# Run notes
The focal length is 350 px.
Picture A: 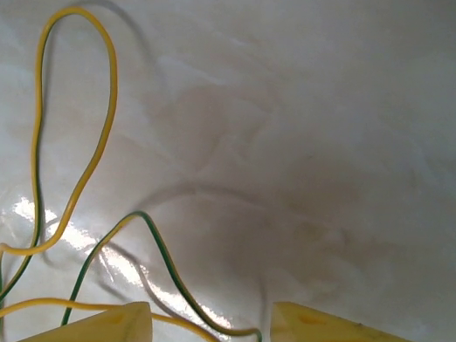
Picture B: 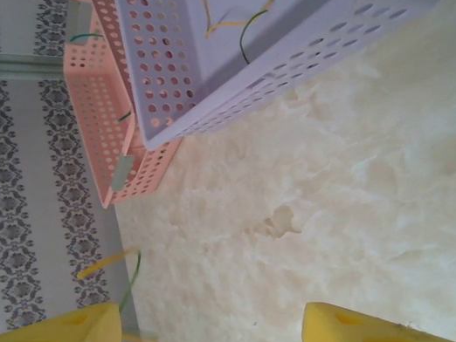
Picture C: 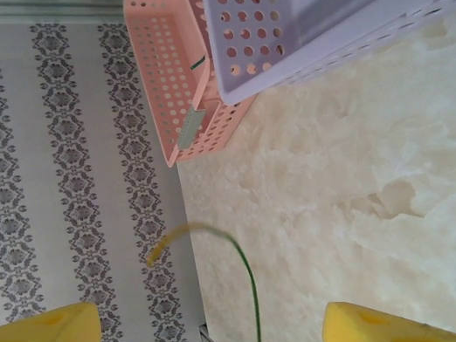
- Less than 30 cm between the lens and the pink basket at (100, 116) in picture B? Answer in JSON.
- {"result": false}
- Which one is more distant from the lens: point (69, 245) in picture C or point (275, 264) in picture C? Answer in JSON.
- {"result": "point (69, 245) in picture C"}
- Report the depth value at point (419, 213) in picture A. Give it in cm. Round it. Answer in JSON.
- {"result_cm": 11}
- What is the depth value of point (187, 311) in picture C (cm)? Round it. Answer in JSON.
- {"result_cm": 76}
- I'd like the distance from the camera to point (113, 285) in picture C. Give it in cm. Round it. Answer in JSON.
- {"result_cm": 70}
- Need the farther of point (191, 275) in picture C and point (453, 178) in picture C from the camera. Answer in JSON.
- {"result": "point (191, 275) in picture C"}
